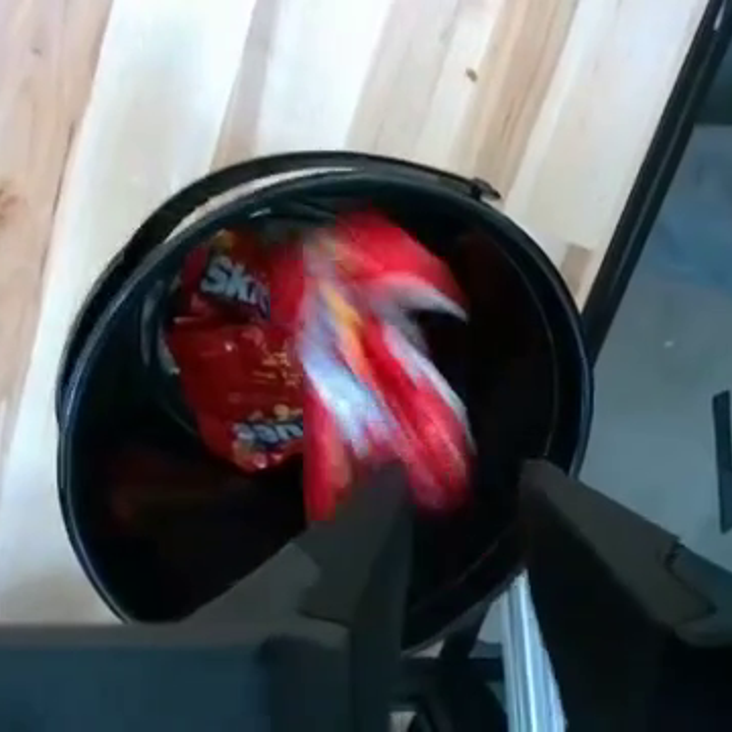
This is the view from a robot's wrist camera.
> For alignment with the black bucket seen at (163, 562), how should the TCP move across and up or down in its own frame (centimeters)?
left 7.9, then down 5.8
> How much farther forward along the gripper's axis is the black bucket than the fingertips (centimeters)?
5.8
